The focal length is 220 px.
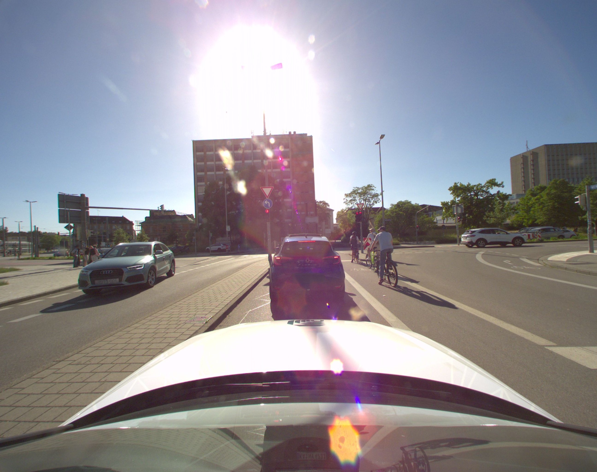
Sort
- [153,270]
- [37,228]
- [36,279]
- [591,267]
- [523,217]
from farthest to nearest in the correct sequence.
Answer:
[37,228]
[523,217]
[36,279]
[591,267]
[153,270]

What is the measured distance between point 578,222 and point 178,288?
69.8 meters

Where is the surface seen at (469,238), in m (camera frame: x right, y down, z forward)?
(14.23, 0.29, 18.99)

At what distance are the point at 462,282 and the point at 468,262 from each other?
18.0 feet

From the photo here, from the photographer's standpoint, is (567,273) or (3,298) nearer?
(3,298)

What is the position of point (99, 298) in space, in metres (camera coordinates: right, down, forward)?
(-5.88, 1.83, 6.46)

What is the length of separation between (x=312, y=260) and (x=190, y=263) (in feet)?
46.5

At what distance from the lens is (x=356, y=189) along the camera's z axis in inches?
2612

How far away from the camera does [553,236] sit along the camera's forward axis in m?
23.9

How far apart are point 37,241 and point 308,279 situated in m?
80.2

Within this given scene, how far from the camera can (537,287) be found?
6.20m

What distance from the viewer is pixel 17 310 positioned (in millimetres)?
5779

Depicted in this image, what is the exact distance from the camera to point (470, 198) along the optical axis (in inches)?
1796

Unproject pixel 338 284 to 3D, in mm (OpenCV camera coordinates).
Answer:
(812, 1111, 5070)

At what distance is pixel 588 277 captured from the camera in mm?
7129

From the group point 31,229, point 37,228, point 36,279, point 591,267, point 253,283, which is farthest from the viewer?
point 31,229

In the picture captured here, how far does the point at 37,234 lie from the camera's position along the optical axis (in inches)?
2105

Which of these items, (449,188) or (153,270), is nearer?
(153,270)

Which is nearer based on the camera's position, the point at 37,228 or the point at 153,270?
the point at 153,270

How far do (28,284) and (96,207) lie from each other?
496 inches

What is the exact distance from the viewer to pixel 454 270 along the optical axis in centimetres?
903

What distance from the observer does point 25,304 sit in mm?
6266

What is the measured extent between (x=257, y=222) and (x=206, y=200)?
12790 millimetres
